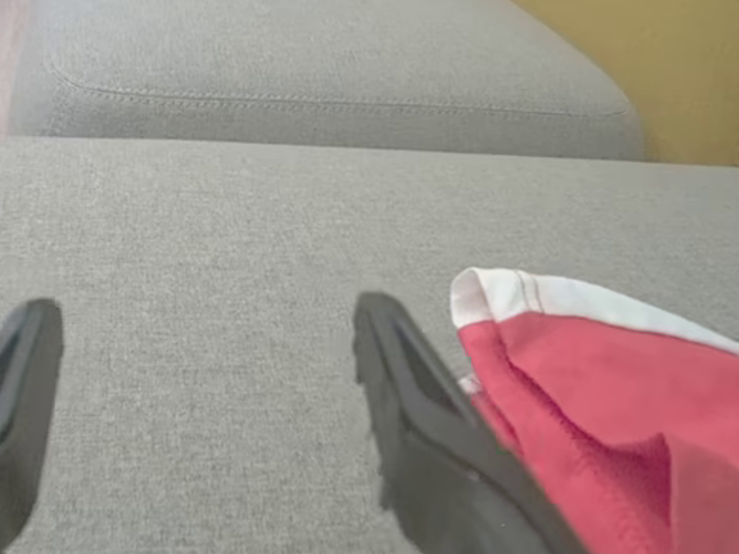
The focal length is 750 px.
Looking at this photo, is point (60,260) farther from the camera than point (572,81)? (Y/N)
N

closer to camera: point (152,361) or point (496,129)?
point (152,361)

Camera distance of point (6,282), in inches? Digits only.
10.9

